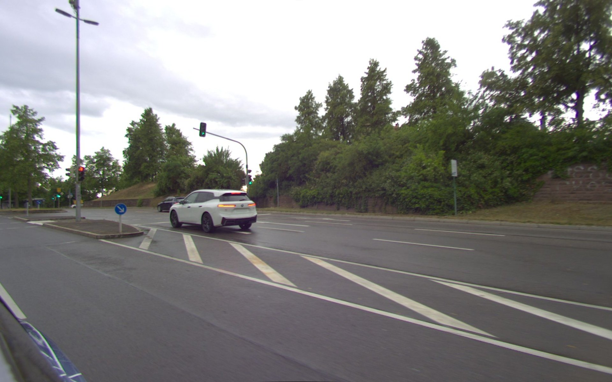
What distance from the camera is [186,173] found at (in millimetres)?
44537

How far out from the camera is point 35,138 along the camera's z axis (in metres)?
37.5

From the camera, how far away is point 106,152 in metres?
74.8

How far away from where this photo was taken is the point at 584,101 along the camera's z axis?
16.4 meters

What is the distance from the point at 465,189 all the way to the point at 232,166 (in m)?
28.2

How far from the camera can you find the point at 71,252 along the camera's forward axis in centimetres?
867

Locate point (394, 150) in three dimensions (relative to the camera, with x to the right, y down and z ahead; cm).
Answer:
(619, -257, 2113)

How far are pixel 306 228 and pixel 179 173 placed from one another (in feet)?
113

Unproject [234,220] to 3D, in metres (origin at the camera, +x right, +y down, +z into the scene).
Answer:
(-2.55, 1.12, 12.09)

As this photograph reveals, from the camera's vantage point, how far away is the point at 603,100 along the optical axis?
1761 centimetres

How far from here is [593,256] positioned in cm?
704

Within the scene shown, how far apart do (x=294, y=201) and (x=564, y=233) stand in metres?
20.4

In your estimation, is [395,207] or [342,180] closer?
[395,207]

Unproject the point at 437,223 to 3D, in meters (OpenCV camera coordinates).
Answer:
(6.35, 1.51, 14.80)

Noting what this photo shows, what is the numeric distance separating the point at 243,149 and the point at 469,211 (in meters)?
17.9

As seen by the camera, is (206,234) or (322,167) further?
(322,167)

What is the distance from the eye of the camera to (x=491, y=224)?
1354cm

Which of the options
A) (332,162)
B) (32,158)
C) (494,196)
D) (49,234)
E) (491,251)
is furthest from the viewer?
(32,158)

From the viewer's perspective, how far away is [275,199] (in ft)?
110

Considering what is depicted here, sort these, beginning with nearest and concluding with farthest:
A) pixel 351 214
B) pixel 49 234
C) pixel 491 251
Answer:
pixel 491 251 < pixel 49 234 < pixel 351 214

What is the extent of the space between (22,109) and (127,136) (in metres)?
26.7

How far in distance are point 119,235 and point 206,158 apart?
31.0 meters

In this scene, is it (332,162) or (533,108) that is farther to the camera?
(332,162)
